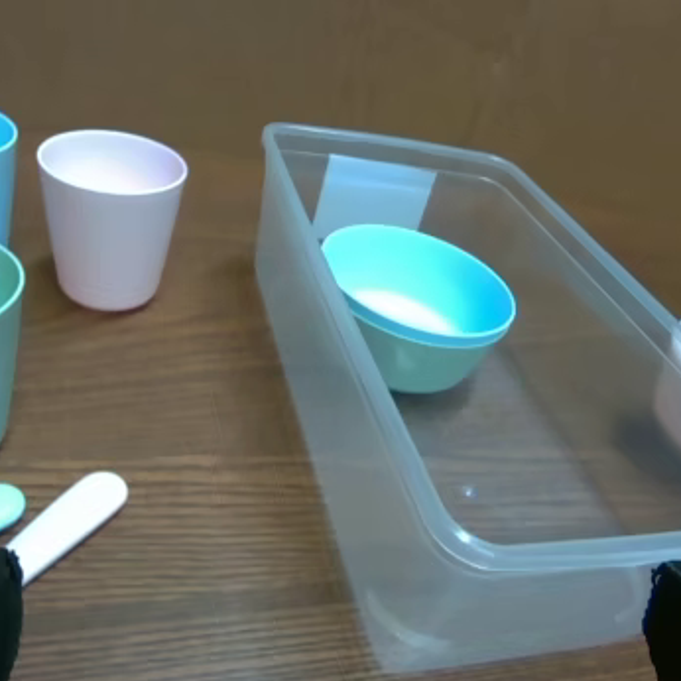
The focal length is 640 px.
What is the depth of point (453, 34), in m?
0.586
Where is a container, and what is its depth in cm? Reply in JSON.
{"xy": [514, 489], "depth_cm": 34.5}
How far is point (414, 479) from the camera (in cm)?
19.9
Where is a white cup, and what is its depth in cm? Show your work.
Pixel: (111, 174)
Endpoints: (112, 132), (112, 309)
Size in pixels = 309 - 132 = 177 px
Physical size ≈ 10.1 cm
Depth = focal length × physical size / size in pixels = 640 × 10.1 / 177 = 36.5 cm
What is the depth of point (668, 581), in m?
0.090
